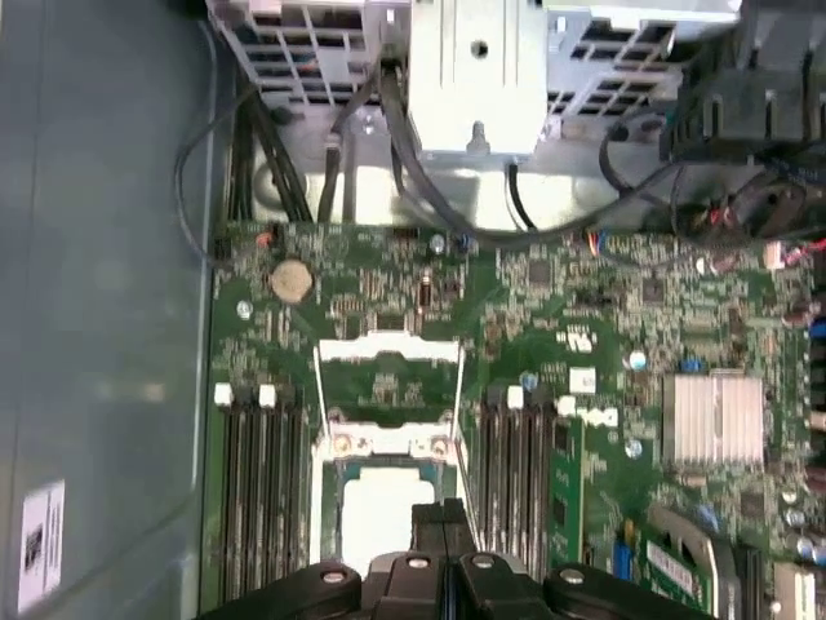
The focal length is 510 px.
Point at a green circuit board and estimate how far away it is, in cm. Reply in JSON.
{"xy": [574, 339], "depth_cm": 25.6}
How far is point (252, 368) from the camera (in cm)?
25.2
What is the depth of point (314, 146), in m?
0.276
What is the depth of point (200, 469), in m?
0.245
